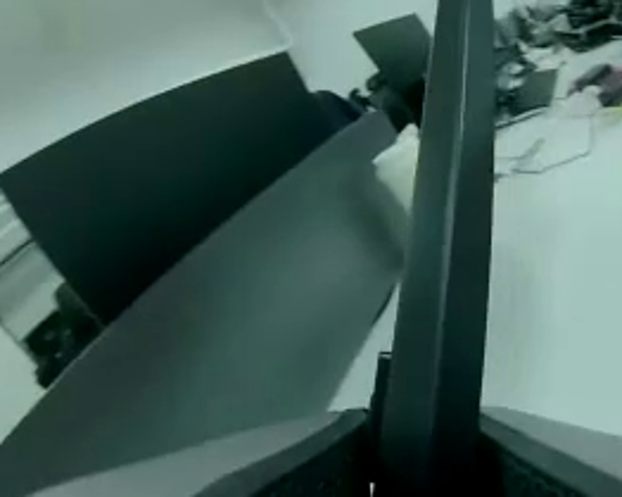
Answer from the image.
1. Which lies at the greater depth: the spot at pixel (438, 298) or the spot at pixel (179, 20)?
spot at pixel (179, 20)
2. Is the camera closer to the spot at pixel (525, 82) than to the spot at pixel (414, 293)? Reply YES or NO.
NO.
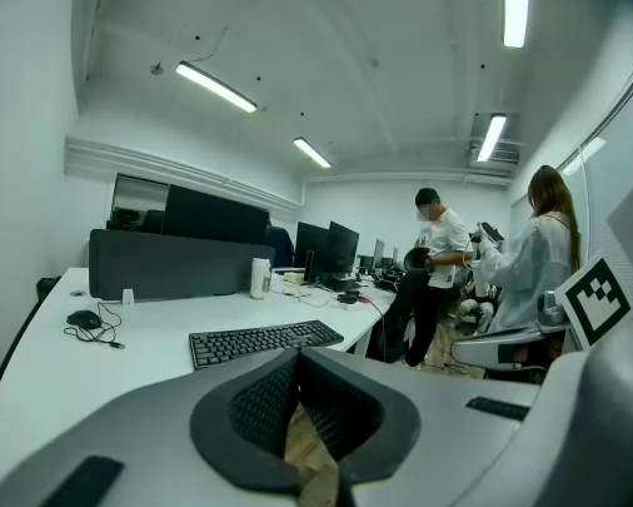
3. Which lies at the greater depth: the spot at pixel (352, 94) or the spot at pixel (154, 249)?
spot at pixel (352, 94)
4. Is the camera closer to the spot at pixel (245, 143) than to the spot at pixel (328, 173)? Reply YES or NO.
YES.
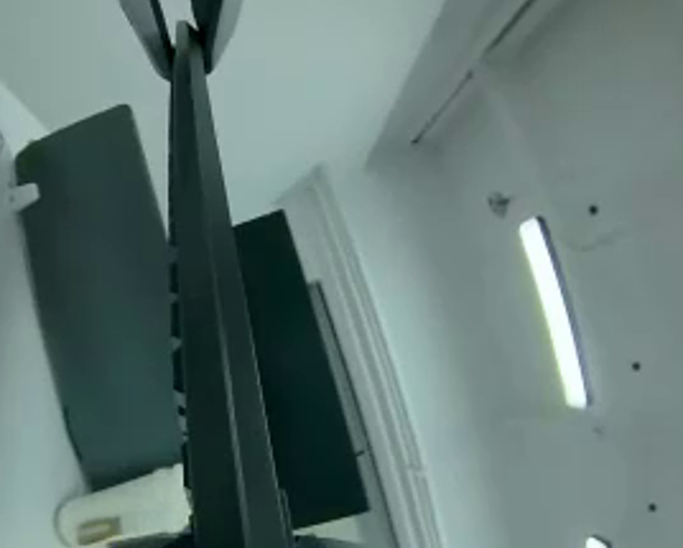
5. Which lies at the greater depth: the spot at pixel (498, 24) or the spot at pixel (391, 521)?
spot at pixel (391, 521)
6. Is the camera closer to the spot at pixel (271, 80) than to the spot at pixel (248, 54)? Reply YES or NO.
NO.
